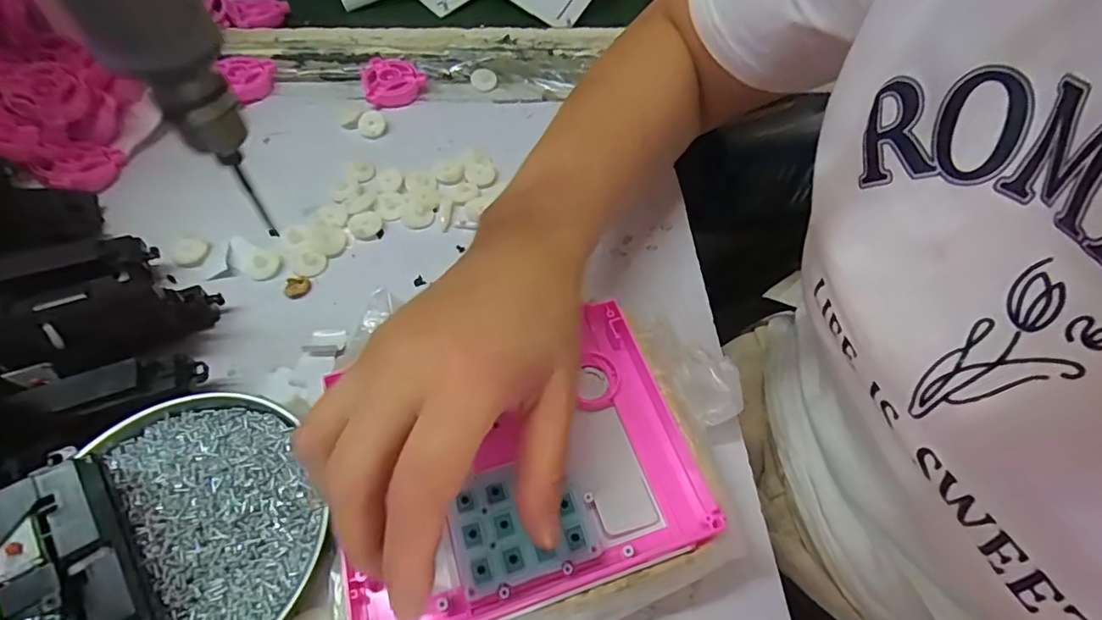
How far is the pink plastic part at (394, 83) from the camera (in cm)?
47.6
